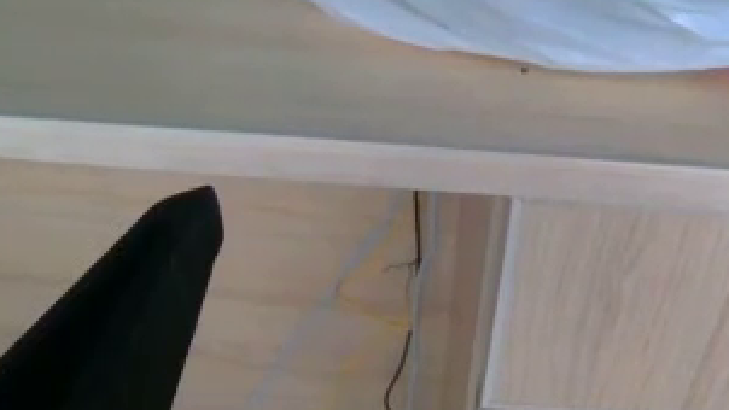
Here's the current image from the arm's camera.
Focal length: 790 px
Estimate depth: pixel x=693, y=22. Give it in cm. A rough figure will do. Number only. 25
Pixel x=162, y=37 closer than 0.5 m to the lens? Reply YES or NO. YES
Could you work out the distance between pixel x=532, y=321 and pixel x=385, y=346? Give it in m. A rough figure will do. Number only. 0.73
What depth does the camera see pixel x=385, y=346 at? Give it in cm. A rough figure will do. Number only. 104
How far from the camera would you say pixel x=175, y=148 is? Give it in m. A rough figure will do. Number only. 0.28
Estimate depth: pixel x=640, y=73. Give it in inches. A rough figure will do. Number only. 12
